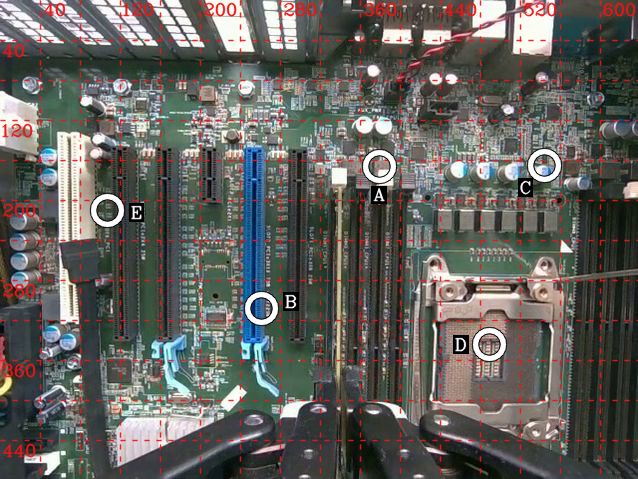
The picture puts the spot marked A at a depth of 18.6 centimeters.
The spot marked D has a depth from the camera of 19.4 centimeters.
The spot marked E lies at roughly 18.8 centimeters from the camera.
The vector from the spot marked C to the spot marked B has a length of 15.6 centimeters.
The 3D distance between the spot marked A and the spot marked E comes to 13.3 centimeters.
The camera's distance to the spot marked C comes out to 19.3 centimeters.
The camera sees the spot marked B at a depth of 18.4 centimeters.
